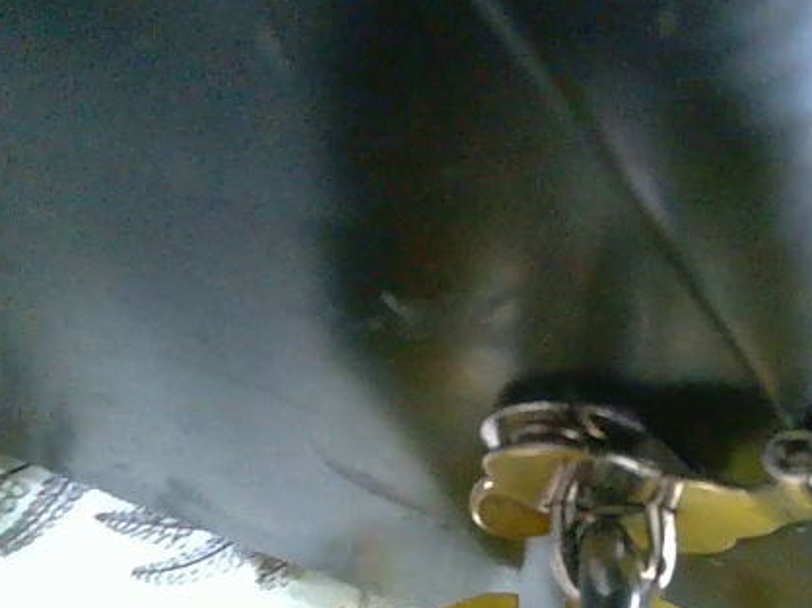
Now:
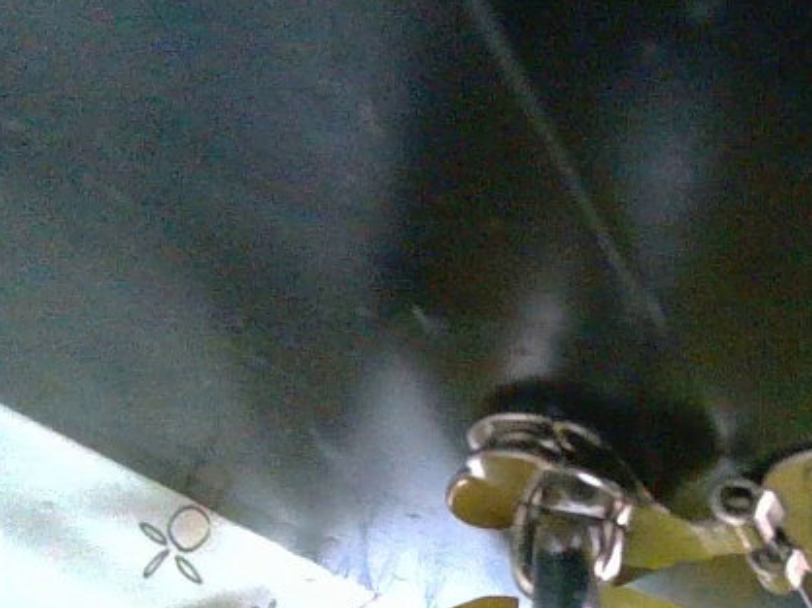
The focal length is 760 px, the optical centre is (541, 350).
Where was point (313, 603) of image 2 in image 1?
out of view
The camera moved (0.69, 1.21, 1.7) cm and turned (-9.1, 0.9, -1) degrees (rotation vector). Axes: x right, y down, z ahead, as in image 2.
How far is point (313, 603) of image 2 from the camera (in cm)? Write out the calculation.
Same point in image 1: out of view, so can't triangulate
Depth by eye ≈ 11.1 cm
